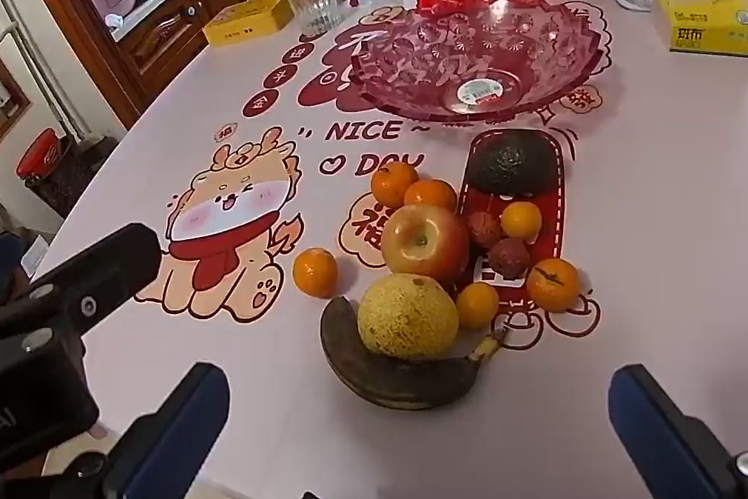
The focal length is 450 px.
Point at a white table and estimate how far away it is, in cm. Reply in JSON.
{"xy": [714, 244], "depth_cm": 32.7}
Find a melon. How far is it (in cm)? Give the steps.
Location: (408, 316)
Edges: (356, 317), (459, 317)
Apparent size = 459 - 356 = 103 px
Real size ≈ 6.7 cm
Depth = focal length * real size / apparent size = 450 * 6.7 / 103 = 29.3 cm
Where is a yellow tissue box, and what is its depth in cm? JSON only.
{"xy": [710, 26], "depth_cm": 44.7}
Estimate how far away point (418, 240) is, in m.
0.335
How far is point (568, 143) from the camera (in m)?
0.432
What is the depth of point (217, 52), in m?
0.792
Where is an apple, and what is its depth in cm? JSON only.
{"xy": [425, 242], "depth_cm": 33.3}
